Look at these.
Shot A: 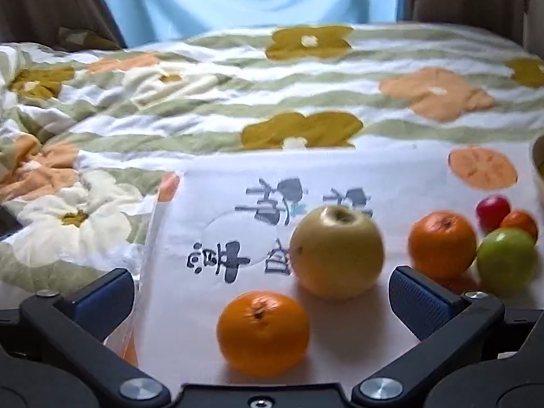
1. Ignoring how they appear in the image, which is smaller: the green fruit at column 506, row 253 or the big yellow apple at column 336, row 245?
green fruit
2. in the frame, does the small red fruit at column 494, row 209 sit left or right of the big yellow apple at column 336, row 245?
right
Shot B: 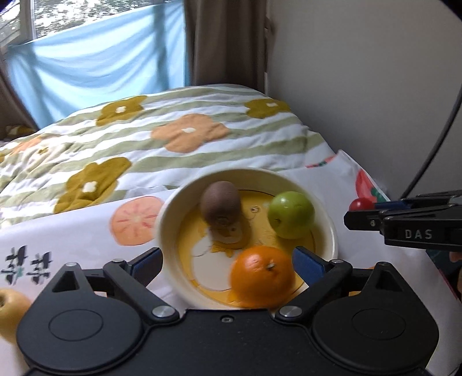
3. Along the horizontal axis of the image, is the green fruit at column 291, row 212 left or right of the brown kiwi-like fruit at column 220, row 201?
right
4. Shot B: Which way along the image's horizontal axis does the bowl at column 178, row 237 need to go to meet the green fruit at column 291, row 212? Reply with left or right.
right
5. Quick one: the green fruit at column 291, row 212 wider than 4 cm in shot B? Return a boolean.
true
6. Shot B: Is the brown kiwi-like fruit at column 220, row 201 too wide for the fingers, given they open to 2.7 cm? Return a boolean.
true
